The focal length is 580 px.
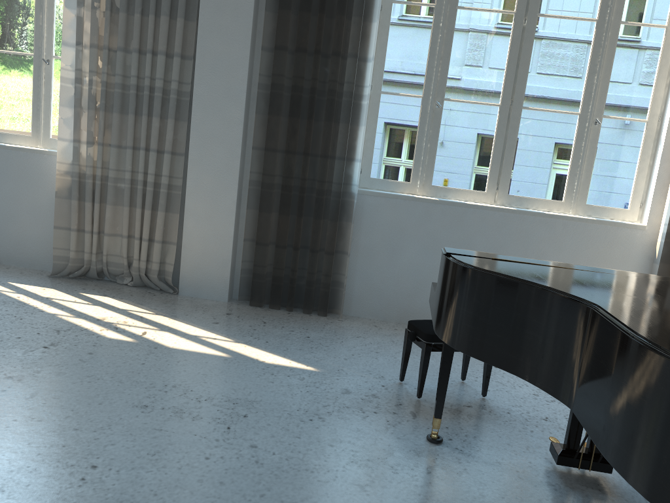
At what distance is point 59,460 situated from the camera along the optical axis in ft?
6.49

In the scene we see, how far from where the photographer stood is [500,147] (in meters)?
4.03

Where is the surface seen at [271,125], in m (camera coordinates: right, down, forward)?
(-0.43, -0.91, 3.96)

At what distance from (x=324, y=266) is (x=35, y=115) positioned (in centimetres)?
250

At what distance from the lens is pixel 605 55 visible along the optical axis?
3.86 m

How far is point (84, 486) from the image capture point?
185 centimetres

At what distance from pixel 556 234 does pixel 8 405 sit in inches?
132

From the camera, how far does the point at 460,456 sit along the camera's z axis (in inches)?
92.2

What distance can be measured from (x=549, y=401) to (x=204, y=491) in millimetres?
1931

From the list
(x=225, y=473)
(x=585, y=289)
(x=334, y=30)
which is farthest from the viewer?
(x=334, y=30)

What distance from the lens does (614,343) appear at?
1356mm

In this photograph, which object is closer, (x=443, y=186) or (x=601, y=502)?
(x=601, y=502)

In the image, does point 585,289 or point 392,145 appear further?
point 392,145

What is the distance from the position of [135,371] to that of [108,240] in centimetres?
179

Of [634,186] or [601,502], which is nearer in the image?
[601,502]

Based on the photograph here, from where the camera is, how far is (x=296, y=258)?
409 cm

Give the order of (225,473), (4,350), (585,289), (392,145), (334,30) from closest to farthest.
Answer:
1. (585,289)
2. (225,473)
3. (4,350)
4. (334,30)
5. (392,145)

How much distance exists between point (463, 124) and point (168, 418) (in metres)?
2.79

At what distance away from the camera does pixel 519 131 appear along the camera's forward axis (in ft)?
13.1

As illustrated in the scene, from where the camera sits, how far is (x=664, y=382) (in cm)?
115

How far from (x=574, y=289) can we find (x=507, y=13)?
9.25 ft

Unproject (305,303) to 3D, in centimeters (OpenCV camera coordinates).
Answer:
(-21, 32, 413)

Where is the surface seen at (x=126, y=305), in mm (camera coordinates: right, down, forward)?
(-1379, 308, 3838)
